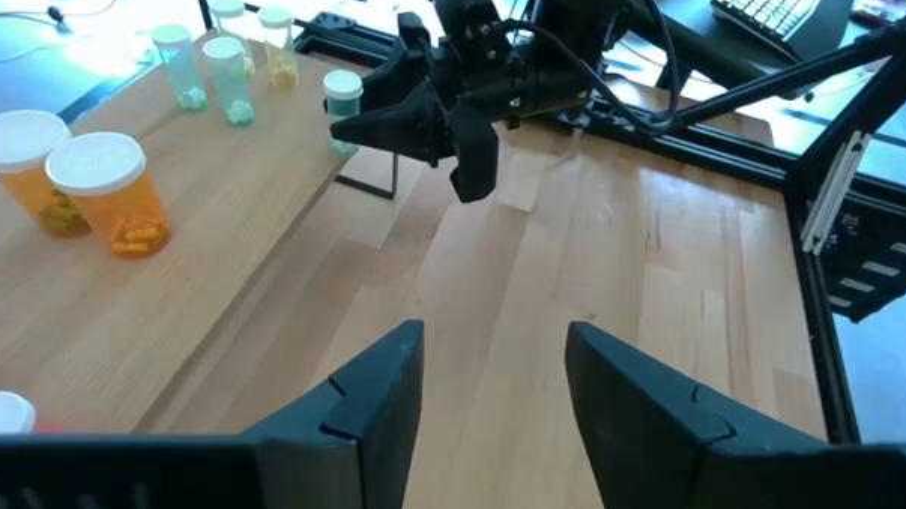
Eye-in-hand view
<question>Reading the photo right to left like a line of Arabic text, do you come to the tiny bottle located at (172, 36) after or before the photo's centre?
[1] before [2] after</question>
<answer>[2]</answer>
<question>If something struck the tiny bottle located at (172, 36) on its right as seen in the photo, would the tiny bottle located at (172, 36) move toward the middle or the edge of the frame?
[1] the middle [2] the edge</question>
<answer>[2]</answer>
<question>If someone wants to set a spoon beside the white cap located at (15, 138) on the side opposite the gripper, which side, left or right, in the camera's view should they use?
[1] right [2] left</question>
<answer>[2]</answer>
<question>Would moving the gripper right in the camera's view bring it closer to the white cap located at (15, 138)?
[1] yes [2] no</question>
<answer>[2]</answer>
<question>Trimming the image from the bottom edge upward, which of the white cap located at (15, 138) or the tiny bottle located at (172, 36) stays visible longer?
[1] the tiny bottle [2] the white cap</question>
<answer>[1]</answer>
